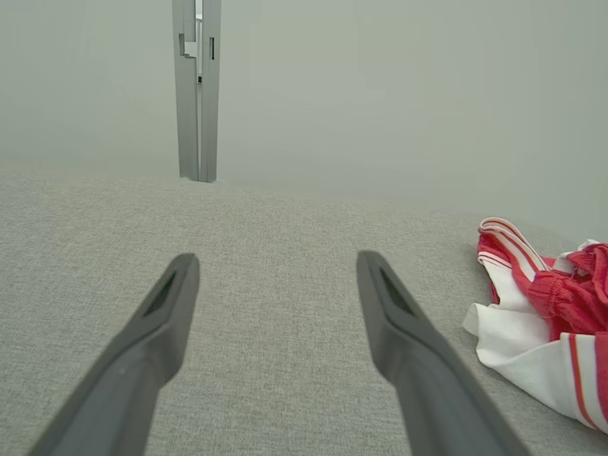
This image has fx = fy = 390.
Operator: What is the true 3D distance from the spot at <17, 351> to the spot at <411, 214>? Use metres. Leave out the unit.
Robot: 0.391
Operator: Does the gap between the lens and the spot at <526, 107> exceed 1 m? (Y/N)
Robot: N
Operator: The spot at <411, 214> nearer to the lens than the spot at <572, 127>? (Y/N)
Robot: Y
